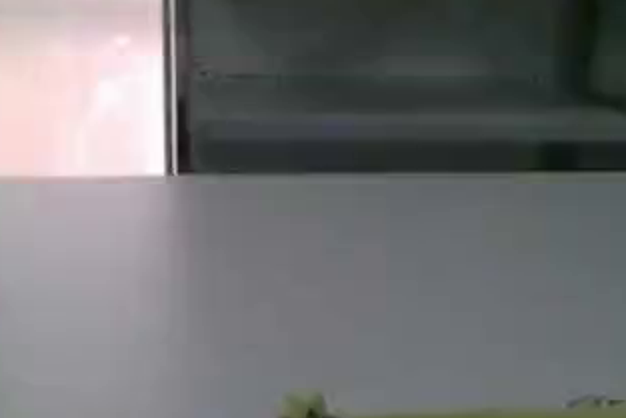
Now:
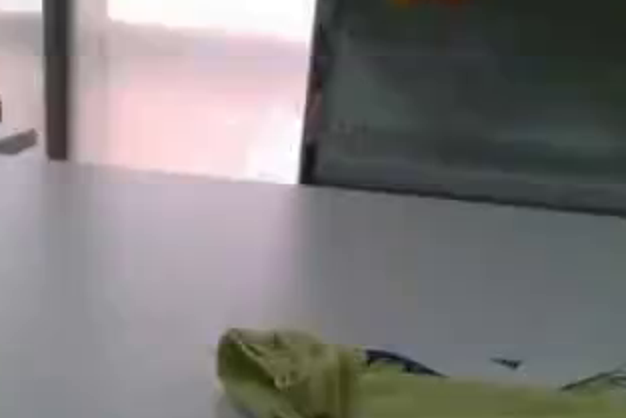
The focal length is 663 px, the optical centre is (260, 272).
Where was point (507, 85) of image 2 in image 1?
[363, 19]
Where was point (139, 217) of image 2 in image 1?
[24, 252]
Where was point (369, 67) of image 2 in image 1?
[224, 9]
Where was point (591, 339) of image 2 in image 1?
[526, 349]
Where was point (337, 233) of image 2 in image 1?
[245, 241]
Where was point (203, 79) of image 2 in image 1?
[45, 31]
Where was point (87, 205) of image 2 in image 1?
out of view
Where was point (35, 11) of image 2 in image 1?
out of view
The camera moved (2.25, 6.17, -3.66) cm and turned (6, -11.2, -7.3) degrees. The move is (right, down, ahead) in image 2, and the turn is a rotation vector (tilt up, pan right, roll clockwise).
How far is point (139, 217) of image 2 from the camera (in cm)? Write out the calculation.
Same point in image 1: (24, 252)
Lens distortion: small
Corrected for the turn = (24, 252) rotated by (-6, 11.2, 7.3) degrees = (162, 300)
Shift in y = 300 - 217 = 83 px
Pixels from centre = 300 - 272 = 28 px
Depth = (focal length × move down - pixels from centre × move ahead) / shift = (663 × 6.17 - 28 × (-3.66)) / 83 = (4090.71 - (-102.48)) / 83 = 4193.19 / 83 = 50.5 cm
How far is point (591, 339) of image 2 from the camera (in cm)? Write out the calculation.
Same point in image 1: (526, 349)
Lens distortion: small
Corrected for the turn = (526, 349) rotated by (-6, 11.2, 7.3) degrees = (681, 480)
Shift in y = 480 - 339 = 141 px
Pixels from centre = 480 - 272 = 208 px
Depth = (focal length × move down - pixels from centre × move ahead) / shift = (663 × 6.17 - 208 × (-3.66)) / 141 = (4090.71 - (-761.28)) / 141 = 4851.99 / 141 = 34.4 cm
